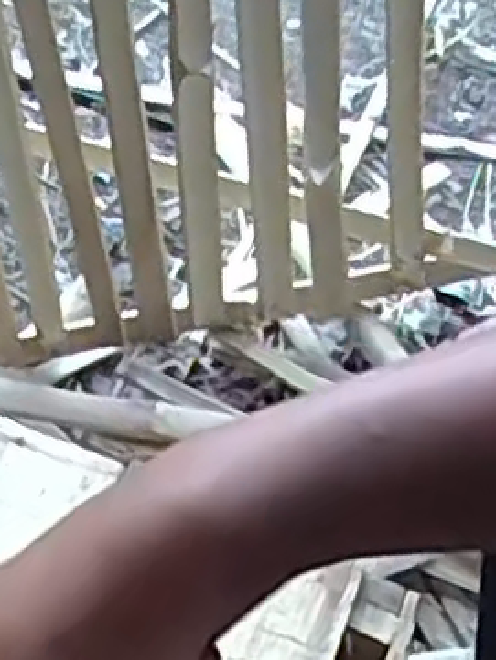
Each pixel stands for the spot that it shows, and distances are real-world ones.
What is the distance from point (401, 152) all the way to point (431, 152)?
0.974ft

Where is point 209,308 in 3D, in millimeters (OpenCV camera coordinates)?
(-33, -19, 994)

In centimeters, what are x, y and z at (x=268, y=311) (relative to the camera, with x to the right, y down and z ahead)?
(1.7, -1.6, 101.0)

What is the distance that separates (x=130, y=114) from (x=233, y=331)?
23.5 cm

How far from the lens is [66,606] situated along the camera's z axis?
307 millimetres

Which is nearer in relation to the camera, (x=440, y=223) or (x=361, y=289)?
(x=361, y=289)

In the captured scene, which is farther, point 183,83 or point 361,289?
point 361,289

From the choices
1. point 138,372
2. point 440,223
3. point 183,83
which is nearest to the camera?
point 183,83

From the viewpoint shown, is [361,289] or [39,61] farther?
[361,289]

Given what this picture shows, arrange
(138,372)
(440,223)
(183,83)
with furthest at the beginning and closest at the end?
(440,223)
(138,372)
(183,83)

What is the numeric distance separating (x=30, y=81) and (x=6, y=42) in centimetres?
3.4

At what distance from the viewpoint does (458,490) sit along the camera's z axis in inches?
13.37

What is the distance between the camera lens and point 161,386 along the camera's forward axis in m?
0.946

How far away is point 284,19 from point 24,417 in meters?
0.366

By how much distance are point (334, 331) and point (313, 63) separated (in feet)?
0.876

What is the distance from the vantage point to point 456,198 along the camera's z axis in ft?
3.954

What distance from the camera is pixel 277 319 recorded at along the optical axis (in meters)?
1.019

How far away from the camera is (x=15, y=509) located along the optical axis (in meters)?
0.518

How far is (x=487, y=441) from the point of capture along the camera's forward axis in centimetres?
33.7

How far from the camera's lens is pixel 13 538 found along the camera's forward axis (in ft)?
1.677

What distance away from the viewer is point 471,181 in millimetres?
1215

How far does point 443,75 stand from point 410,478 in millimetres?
1066

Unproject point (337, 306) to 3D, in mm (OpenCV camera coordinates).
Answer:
(77, -21, 1011)
